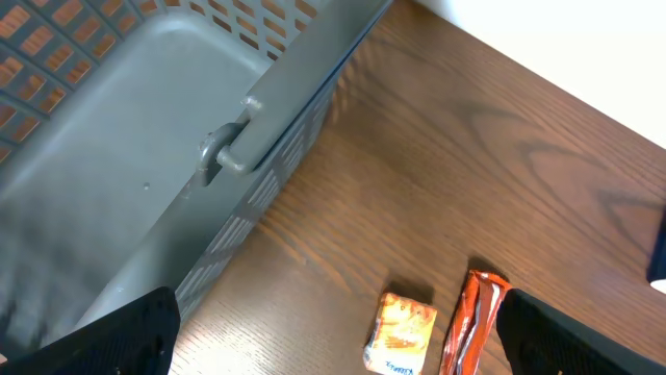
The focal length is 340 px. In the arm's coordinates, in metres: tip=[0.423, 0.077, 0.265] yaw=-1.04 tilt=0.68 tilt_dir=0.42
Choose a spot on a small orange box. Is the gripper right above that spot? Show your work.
Small orange box: pixel (401, 332)
Going straight down, the gripper lands at: (312, 276)
Error right in the image ≈ 0.085 m
Error up in the image ≈ -0.052 m
Image right, in the arm's axes = (cos(yaw), sin(yaw)) = (cos(-1.04), sin(-1.04)) = (0.506, -0.862)
Image up, in the arm's axes = (-sin(yaw), cos(yaw)) = (0.862, 0.506)
Move = error right * image right + error up * image up = 0.085 * (0.506, -0.862) + (-0.052) * (0.862, 0.506) = (-0.002, -0.100) m
New position = tip + move = (0.423, 0.077) + (-0.002, -0.100) = (0.421, -0.023) m
Distance to move = sqrt((-0.002)^2 + (-0.100)^2) = 0.100 m
Lined up (within 0.02 m)? 0.100 >= 0.02, so no
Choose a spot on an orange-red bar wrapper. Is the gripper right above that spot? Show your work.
Orange-red bar wrapper: pixel (470, 323)
Going straight down, the gripper lands at: (312, 276)
Error right in the image ≈ 0.167 m
Error up in the image ≈ -0.048 m
Image right, in the arm's axes = (cos(yaw), sin(yaw)) = (cos(-1.04), sin(-1.04)) = (0.506, -0.862)
Image up, in the arm's axes = (-sin(yaw), cos(yaw)) = (0.862, 0.506)
Move = error right * image right + error up * image up = 0.167 * (0.506, -0.862) + (-0.048) * (0.862, 0.506) = (0.043, -0.168) m
New position = tip + move = (0.423, 0.077) + (0.043, -0.168) = (0.466, -0.091) m
Distance to move = sqrt(0.043^2 + (-0.168)^2) = 0.173 m
Lined up (within 0.02 m)? 0.173 >= 0.02, so no
